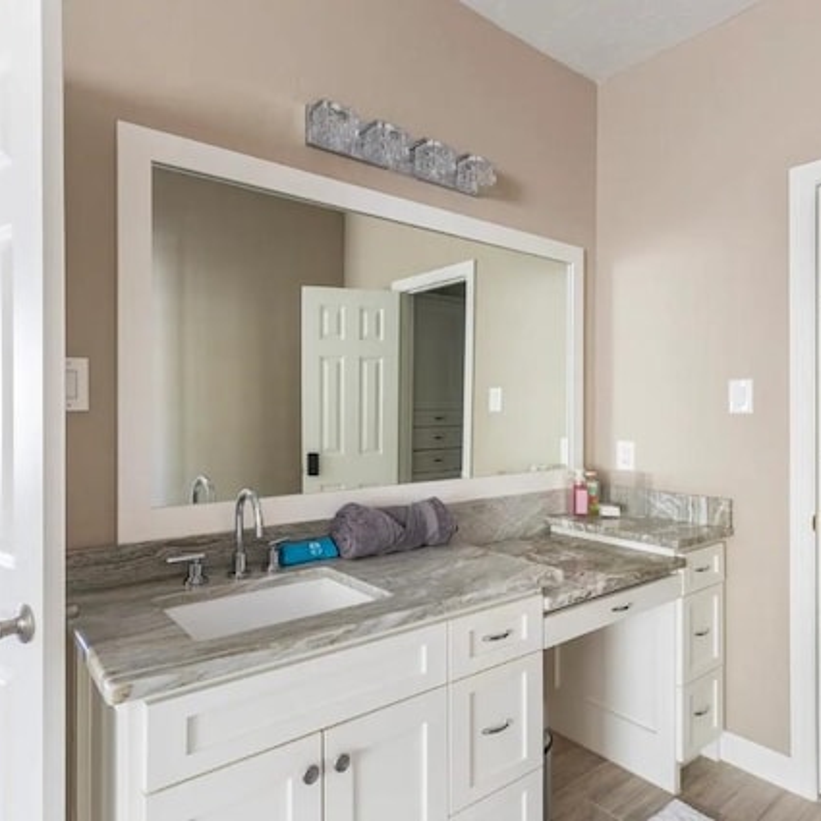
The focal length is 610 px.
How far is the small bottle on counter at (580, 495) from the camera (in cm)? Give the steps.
Endpoints: (580, 469), (580, 516)
Actual size ≈ 19.4 cm
Size in the image = 516 - 469 = 47 px
Distance from the camera = focal length · actual size / size in the image = 610 · 19.4 / 47 = 251.8 cm
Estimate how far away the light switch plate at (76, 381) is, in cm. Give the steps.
Endpoints: (76, 357), (76, 412)
Actual size ≈ 13.2 cm
Size in the image = 412 - 357 = 55 px
Distance from the camera = focal length · actual size / size in the image = 610 · 13.2 / 55 = 146.4 cm
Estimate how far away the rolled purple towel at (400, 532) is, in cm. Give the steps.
Endpoints: (329, 535), (453, 516)
Actual size ≈ 38.3 cm
Size in the image = √((453 - 329)² + (535 - 516)²) = 125 px
Distance from the camera = focal length · actual size / size in the image = 610 · 38.3 / 125 = 186.9 cm
